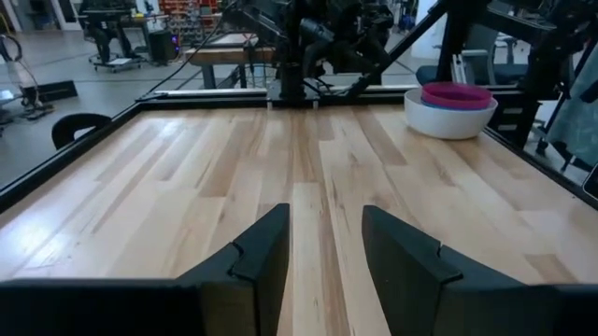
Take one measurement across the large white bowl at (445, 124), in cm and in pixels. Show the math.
True size ≈ 14.4 cm
Edges: (405, 109), (488, 121)
Size in pixels = √((488 − 405)² + (121 − 109)²) = 84 px
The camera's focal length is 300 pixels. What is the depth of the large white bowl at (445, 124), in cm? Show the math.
Depth = focal length × true size ÷ size in pixels = 300 × 14.4 ÷ 84 = 51.4 cm
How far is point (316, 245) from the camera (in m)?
0.311
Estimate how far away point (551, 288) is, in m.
0.036
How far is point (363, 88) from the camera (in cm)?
70.5
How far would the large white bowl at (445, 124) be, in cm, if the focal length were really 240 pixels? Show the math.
Depth = focal length × true size ÷ size in pixels = 240 × 14.4 ÷ 84 = 41.1 cm
